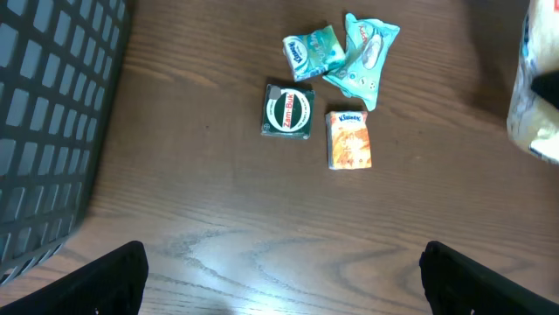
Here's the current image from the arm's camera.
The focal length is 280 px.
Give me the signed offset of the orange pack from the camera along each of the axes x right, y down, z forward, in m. 0.083, -0.032, 0.357
